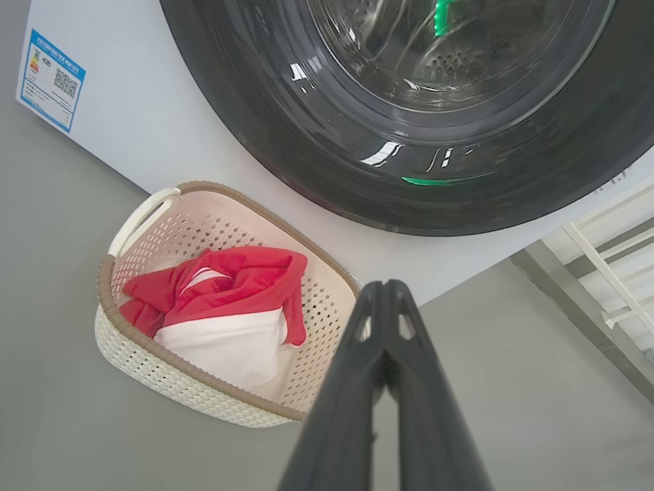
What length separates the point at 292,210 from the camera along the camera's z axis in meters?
0.537

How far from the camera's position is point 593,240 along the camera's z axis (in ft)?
4.796

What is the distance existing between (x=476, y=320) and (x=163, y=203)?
3.119 feet

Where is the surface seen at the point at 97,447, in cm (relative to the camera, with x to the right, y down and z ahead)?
(-23.8, 21.1, 40.7)

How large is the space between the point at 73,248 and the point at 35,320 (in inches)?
3.73

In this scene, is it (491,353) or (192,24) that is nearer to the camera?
(192,24)

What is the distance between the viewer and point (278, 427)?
54.2 cm

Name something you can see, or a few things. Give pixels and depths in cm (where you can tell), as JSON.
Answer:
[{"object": "basket", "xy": [126, 346], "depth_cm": 40.0}, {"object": "door", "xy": [254, 126]}]

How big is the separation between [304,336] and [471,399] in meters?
0.581

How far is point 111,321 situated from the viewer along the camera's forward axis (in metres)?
0.388

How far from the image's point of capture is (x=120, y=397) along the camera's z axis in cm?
44.1

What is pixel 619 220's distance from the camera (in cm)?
136.9

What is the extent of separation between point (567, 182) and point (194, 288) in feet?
1.464

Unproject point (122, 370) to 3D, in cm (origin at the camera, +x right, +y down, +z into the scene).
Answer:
(-23.3, 14.5, 45.5)

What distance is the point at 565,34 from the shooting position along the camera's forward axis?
33.8 cm

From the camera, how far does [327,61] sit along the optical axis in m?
0.425

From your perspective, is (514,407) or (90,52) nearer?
(90,52)

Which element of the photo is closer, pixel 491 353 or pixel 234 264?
pixel 234 264
